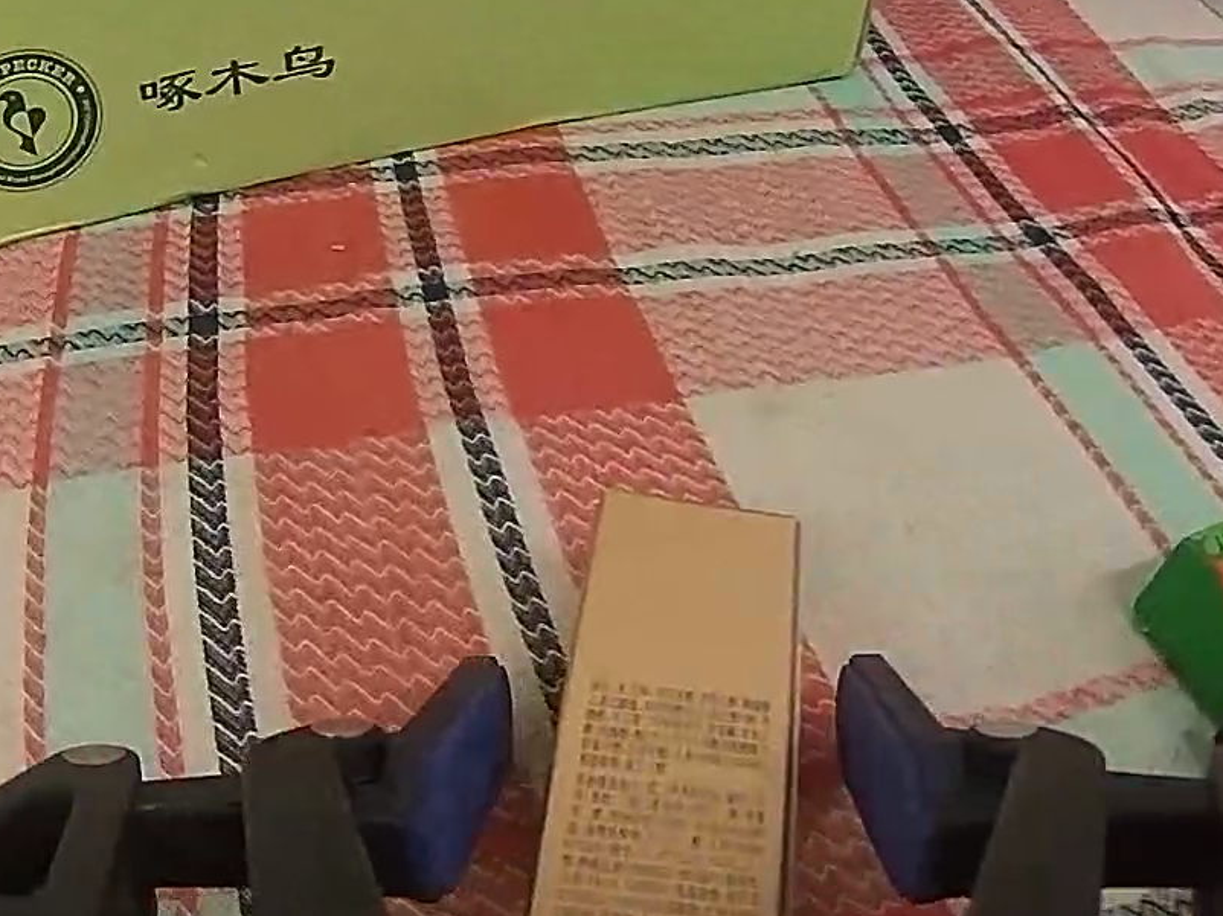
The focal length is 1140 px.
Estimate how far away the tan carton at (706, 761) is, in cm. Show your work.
Real size ~ 3.0 cm
Endpoints: (557, 737), (795, 776)
Size in pixels = sqrt((795 - 557)**2 + (776 - 737)**2) = 241 px
Depth = focal length * real size / size in pixels = 1140 * 3.0 / 241 = 14.2 cm
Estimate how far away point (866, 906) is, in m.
0.148
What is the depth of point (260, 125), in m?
0.250
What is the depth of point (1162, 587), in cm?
18.5
